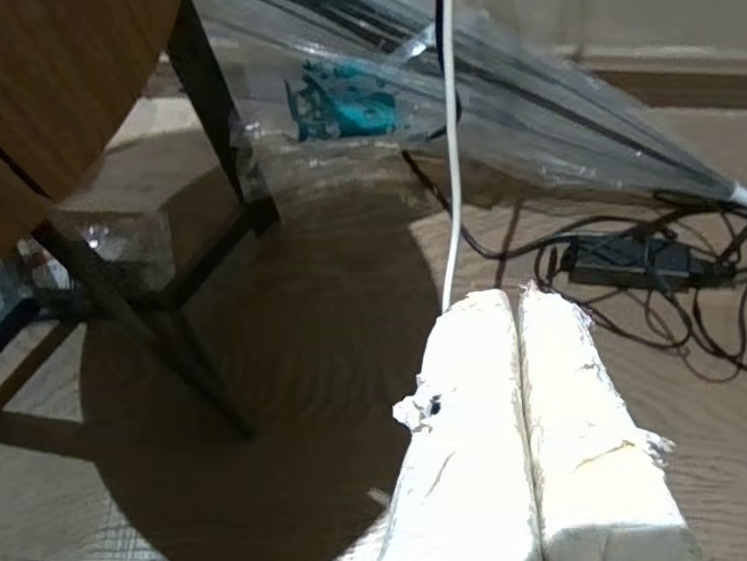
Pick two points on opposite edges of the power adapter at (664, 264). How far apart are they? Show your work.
Real span ≈ 13.3 cm
Opposite edges: (564, 256), (734, 270)
Span in pixels = √((734 - 564)² + (270 - 256)²) = 171 px
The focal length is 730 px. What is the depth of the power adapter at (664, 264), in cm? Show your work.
Distance from the camera = focal length · real span / span in pixels = 730 · 13.3 / 171 = 56.8 cm
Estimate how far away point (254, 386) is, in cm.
54.5
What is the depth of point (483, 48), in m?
0.57
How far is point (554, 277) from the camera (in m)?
0.57
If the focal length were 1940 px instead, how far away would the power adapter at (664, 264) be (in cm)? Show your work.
Distance from the camera = focal length · real span / span in pixels = 1940 · 13.3 / 171 = 150.9 cm
